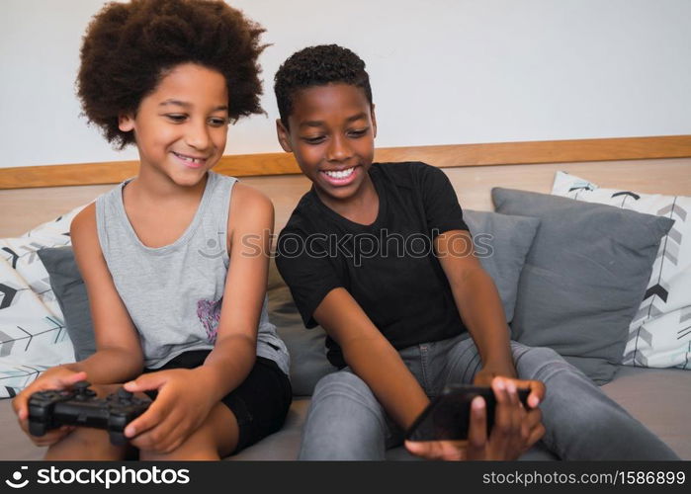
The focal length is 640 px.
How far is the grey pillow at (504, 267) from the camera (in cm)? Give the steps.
Opposite edges: (508, 215), (508, 323)
True span ≈ 22.1 cm
Span in pixels = 323 - 215 = 108 px
Depth = focal length * true span / span in pixels = 640 * 22.1 / 108 = 131.0 cm
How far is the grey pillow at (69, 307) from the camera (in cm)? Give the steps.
Opposite edges: (53, 247), (91, 354)
True span ≈ 23.2 cm
Span in pixels = sqrt((91 - 53)^2 + (354 - 247)^2) = 114 px
Depth = focal length * true span / span in pixels = 640 * 23.2 / 114 = 130.2 cm
